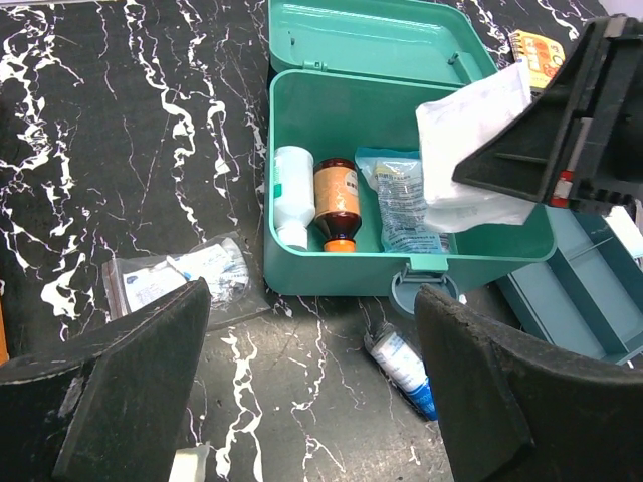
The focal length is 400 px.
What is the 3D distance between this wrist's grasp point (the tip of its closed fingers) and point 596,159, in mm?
164

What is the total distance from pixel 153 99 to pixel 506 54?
47.9cm

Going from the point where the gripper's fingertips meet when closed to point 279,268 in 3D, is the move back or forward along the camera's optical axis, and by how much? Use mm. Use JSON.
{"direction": "forward", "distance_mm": 141}

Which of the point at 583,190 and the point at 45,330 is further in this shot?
the point at 45,330

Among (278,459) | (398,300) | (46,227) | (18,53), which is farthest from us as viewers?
(18,53)

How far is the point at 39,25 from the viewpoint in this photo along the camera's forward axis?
0.43 meters

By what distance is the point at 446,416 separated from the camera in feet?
0.37

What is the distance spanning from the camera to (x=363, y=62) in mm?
384

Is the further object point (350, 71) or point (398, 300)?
point (350, 71)

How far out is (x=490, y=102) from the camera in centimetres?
27.3

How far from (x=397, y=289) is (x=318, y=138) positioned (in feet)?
0.60

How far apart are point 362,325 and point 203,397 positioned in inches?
5.98

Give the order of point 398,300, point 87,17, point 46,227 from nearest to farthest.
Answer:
1. point 398,300
2. point 46,227
3. point 87,17

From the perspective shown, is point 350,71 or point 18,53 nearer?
point 350,71

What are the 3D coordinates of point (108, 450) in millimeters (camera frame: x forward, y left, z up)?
(79, 42, -42)

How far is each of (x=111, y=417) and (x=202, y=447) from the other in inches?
10.18

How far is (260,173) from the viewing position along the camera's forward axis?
0.41m

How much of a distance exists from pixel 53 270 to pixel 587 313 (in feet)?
1.70

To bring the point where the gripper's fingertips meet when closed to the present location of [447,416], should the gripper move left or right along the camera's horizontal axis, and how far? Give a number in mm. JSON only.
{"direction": "right", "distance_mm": 40}

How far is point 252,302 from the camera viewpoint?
34.5 centimetres

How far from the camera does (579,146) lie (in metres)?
0.21

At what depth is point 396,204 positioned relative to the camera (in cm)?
38.6

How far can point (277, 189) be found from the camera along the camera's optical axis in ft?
1.17

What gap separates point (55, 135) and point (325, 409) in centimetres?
36.6

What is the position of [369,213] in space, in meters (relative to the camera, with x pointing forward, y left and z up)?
(0.405, -0.056, 0.031)

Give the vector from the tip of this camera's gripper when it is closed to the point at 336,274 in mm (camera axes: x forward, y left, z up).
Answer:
(146, -18, -4)

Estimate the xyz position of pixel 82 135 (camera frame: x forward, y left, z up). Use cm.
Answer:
(39.0, 23.1, 10.9)
